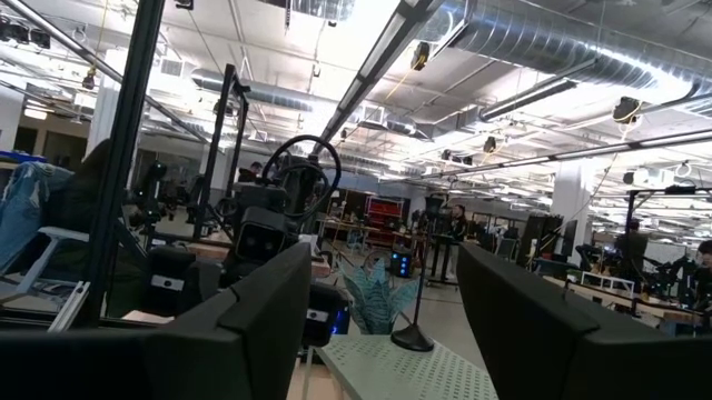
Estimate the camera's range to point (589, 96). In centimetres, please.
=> 386.5 centimetres
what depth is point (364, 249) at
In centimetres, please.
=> 550.4 centimetres
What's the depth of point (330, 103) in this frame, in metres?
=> 5.050 metres
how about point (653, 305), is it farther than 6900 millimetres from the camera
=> no
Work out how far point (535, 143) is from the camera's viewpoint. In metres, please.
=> 5.395 metres
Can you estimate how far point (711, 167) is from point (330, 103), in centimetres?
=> 499.4 centimetres
